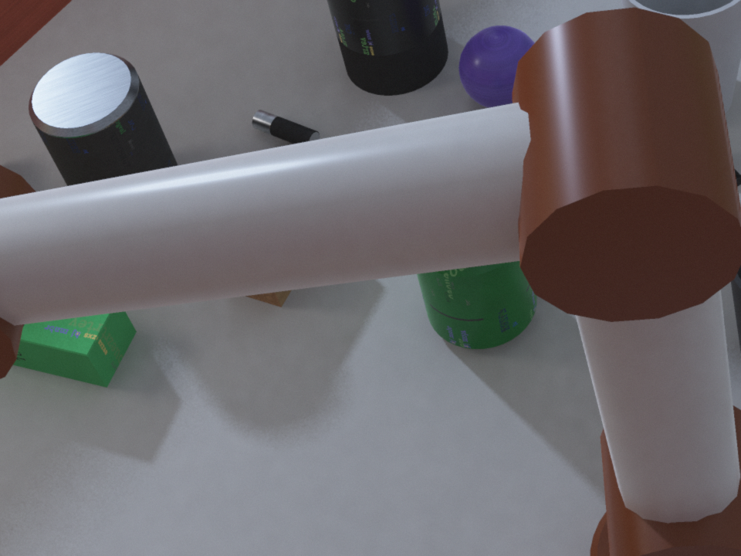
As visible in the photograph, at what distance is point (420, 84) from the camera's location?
3.273ft

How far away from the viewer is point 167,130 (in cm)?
102.1

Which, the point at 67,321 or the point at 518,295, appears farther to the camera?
the point at 67,321

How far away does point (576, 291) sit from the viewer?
1.545ft

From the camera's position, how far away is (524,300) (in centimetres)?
83.6

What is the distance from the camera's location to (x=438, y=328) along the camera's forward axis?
0.856m

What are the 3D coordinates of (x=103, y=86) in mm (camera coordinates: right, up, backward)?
(-171, 123, -899)

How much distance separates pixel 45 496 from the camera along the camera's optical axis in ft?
2.799

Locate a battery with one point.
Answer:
[283, 128]

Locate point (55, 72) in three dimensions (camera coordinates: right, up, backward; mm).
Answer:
(-206, 134, -915)

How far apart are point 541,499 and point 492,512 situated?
0.093 feet

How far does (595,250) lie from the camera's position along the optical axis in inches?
17.82

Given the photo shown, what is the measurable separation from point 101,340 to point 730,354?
383mm

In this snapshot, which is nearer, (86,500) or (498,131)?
(498,131)

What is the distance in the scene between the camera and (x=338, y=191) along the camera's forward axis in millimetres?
501

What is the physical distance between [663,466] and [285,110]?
19.76 inches

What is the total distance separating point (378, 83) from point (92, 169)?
216 mm

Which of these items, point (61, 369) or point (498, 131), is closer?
point (498, 131)
